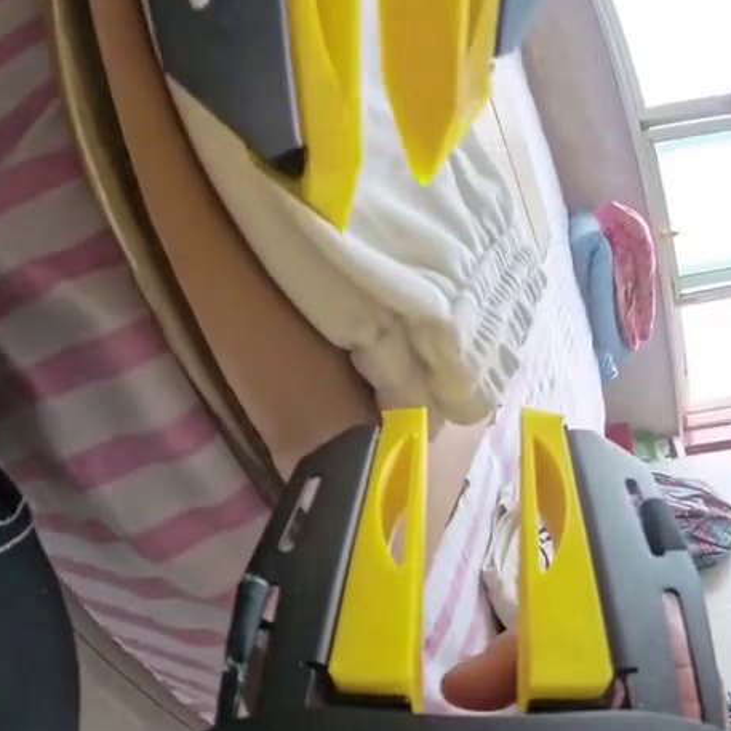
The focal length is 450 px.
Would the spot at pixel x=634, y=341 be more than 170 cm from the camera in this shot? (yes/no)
yes
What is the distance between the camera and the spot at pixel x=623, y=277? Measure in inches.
88
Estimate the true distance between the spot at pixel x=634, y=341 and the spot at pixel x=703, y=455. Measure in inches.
50
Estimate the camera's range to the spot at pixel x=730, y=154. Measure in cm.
235
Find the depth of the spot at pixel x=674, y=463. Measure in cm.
267
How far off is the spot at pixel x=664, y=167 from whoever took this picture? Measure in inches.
102
